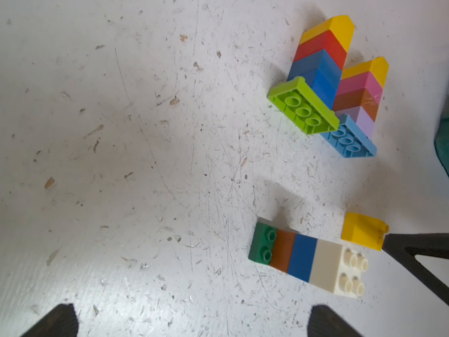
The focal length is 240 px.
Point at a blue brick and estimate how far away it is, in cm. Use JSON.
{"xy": [351, 142], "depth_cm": 24.7}
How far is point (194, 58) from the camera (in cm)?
17.8
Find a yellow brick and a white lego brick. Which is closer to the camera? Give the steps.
Yellow brick: pixel (339, 23), depth ≈ 21.5 cm
White lego brick: pixel (339, 266), depth ≈ 16.2 cm
Comparison: 16.2 < 21.5
Closer to the camera: white lego brick
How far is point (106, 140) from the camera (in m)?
0.149
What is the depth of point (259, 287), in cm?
21.8
